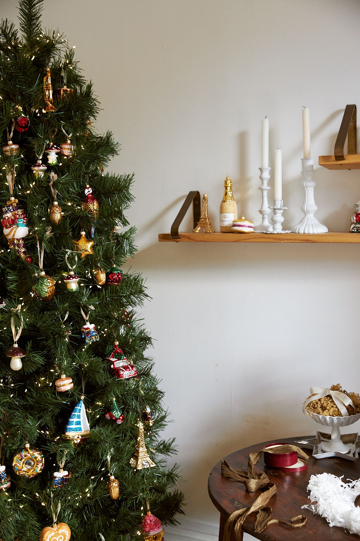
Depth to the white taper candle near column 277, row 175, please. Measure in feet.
about 6.3 feet

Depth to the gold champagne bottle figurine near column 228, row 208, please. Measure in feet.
about 6.5 feet

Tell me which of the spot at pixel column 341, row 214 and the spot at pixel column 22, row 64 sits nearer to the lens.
the spot at pixel column 22, row 64

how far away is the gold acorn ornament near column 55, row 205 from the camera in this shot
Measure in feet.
about 5.5 feet

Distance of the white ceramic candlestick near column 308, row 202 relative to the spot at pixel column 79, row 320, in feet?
about 2.4 feet

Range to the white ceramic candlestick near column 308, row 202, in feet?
about 6.3 feet

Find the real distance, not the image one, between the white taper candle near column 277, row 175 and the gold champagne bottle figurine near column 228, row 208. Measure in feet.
about 0.6 feet

